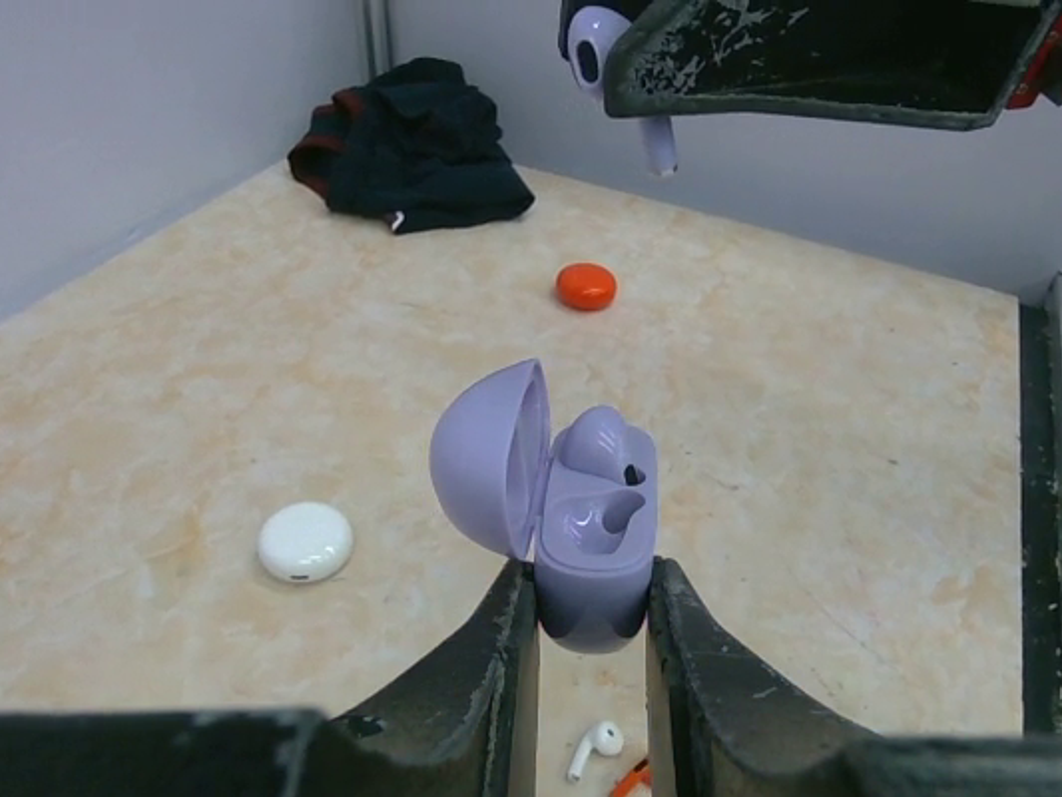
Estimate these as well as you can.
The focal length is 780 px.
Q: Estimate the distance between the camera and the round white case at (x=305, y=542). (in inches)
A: Around 16.2 inches
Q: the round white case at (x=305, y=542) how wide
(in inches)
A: Around 1.9 inches
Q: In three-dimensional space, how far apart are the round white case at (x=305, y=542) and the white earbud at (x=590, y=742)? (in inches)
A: Around 7.2 inches
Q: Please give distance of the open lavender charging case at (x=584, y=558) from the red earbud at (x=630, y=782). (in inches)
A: Around 10.1 inches
